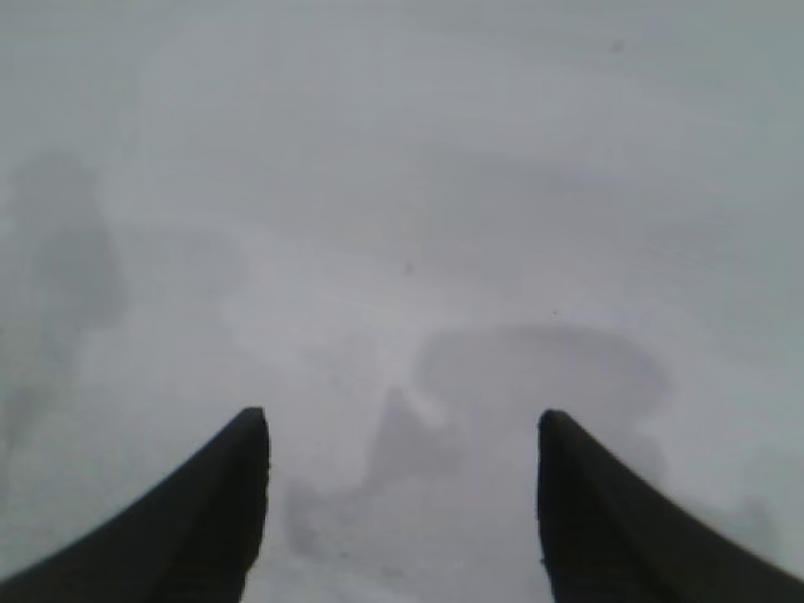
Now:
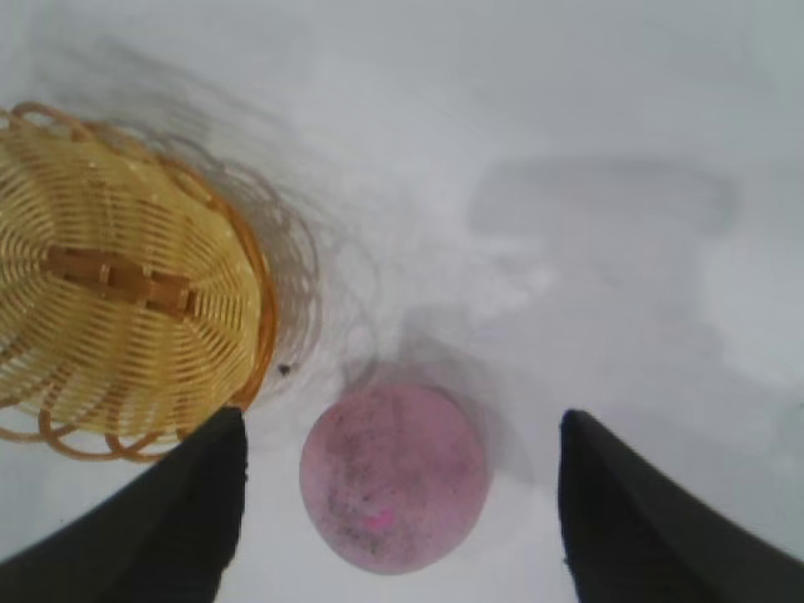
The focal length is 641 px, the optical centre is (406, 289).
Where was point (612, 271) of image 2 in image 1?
[481, 550]
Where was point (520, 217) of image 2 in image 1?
[387, 501]
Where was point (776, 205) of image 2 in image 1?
hidden
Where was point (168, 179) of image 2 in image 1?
out of view
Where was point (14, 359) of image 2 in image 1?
out of view
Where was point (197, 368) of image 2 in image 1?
out of view
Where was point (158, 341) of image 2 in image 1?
out of view
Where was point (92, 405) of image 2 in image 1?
out of view
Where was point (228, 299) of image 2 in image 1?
out of view
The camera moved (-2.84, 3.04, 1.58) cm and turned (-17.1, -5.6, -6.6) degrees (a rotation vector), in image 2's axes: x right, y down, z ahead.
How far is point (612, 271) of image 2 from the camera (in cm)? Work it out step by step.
Same point in image 1: (481, 550)
Lens distortion: small
Corrected for the turn = (481, 550) rotated by (17.1, 5.6, 6.6) degrees = (520, 358)
Shift in x = 520 − 612 = -92 px
Pixels from centre = 520 − 406 = 114 px
Depth = (focal length × move right − pixels from centre × move ahead) / shift = (641 × (-2.84) − 114 × 1.58) / (-92) = (-1820.44 − 180.12) / (-92) = -2000.56 / (-92) = 21.7 cm
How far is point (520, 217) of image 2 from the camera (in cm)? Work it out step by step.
Same point in image 1: (387, 501)
Lens distortion: small
Corrected for the turn = (387, 501) rotated by (17.1, 5.6, 6.6) degrees = (437, 303)
Shift in y = 303 − 217 = 86 px
Pixels from centre = 303 − 289 = 14 px
Depth = (focal length × move down − pixels from centre × move ahead) / shift = (641 × 3.04 − 14 × 1.58) / 86 = (1948.64 − 22.12) / 86 = 1926.52 / 86 = 22.4 cm
